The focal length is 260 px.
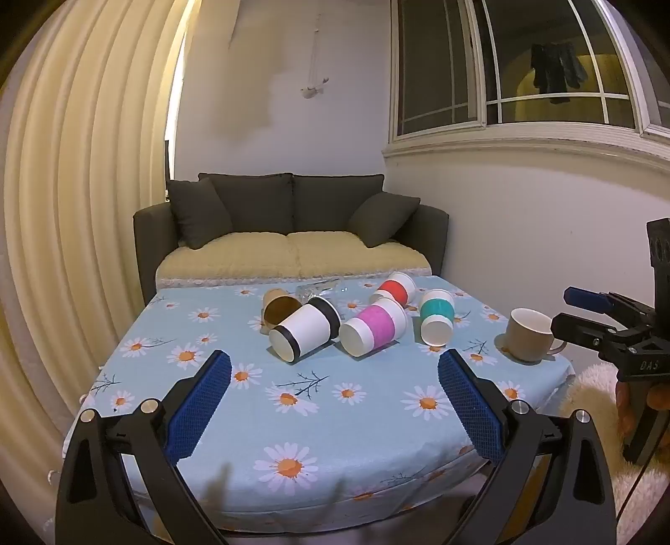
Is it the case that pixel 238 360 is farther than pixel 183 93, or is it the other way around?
pixel 183 93

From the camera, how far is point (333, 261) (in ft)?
3.24

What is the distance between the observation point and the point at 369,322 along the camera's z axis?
0.36 metres

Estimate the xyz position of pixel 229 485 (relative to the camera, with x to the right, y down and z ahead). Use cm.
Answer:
(-9.9, 18.8, 16.7)

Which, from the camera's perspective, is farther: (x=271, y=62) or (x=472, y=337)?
(x=271, y=62)

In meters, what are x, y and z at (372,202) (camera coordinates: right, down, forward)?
(0.187, -0.408, 1.299)

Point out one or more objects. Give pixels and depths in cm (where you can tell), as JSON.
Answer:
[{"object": "teal-banded cup", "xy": [436, 317], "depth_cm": 39.3}, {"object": "dark sofa", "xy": [287, 229], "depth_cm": 139.4}, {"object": "black-banded cup", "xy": [304, 331], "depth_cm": 35.1}, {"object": "beige mug", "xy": [529, 334], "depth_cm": 32.4}, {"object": "red-banded cup", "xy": [394, 288], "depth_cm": 49.6}, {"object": "fluffy rug", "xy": [595, 390]}]

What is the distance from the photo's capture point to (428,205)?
3.986 ft

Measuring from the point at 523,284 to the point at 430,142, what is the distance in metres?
0.81

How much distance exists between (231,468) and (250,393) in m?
0.11

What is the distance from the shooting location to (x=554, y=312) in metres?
0.58

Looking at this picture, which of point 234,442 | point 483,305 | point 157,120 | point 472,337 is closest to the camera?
point 234,442

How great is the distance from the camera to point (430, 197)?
1.19 metres

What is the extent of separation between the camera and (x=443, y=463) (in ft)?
0.75

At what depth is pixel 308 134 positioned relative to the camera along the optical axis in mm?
1403

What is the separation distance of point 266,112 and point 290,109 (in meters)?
0.15

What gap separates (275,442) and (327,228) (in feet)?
4.23

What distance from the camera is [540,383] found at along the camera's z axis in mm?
290
